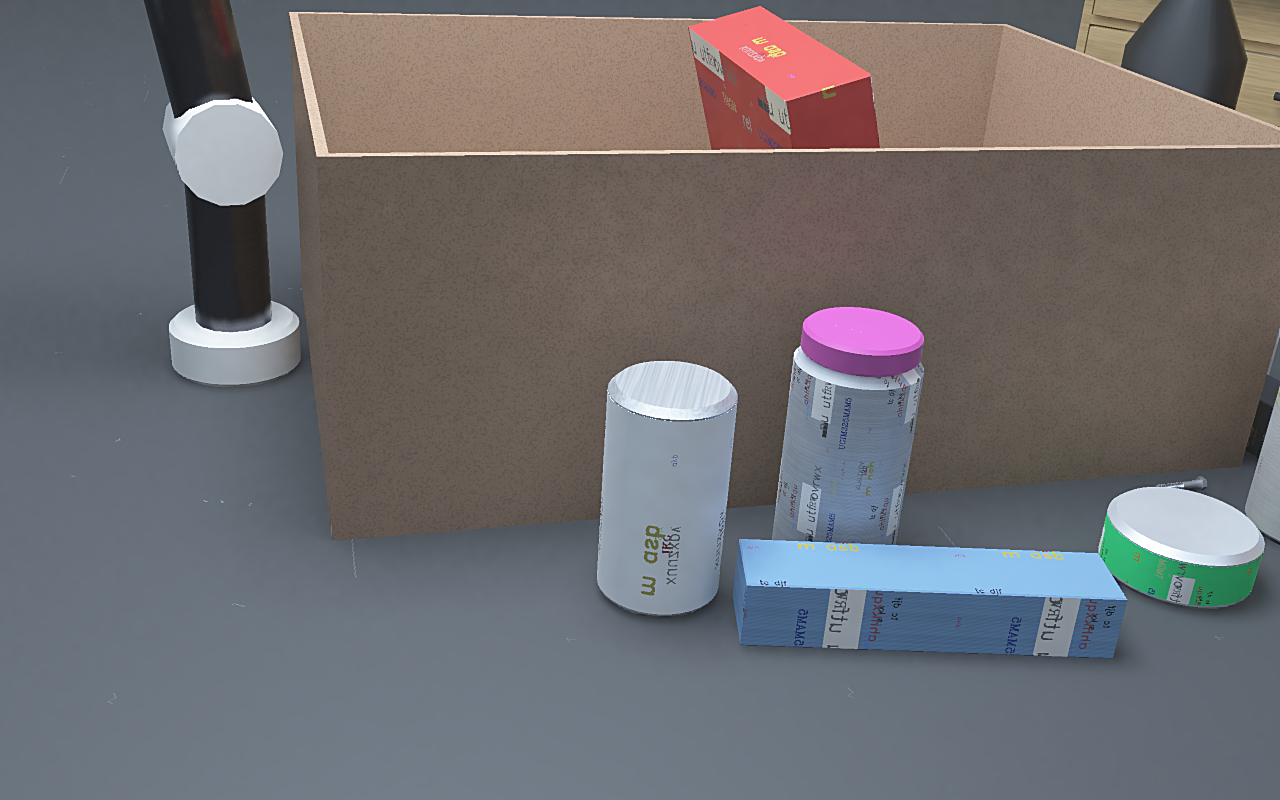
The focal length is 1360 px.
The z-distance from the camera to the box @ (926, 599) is 685 millimetres.
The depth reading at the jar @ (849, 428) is 703 millimetres.
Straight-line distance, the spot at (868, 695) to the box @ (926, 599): 59 millimetres.
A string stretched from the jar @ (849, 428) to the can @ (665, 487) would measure 104 millimetres.
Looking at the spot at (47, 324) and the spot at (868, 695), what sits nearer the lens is the spot at (868, 695).
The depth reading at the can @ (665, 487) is 674 millimetres.
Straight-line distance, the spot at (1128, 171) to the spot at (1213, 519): 207 millimetres.
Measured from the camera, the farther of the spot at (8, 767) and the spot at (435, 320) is the spot at (435, 320).
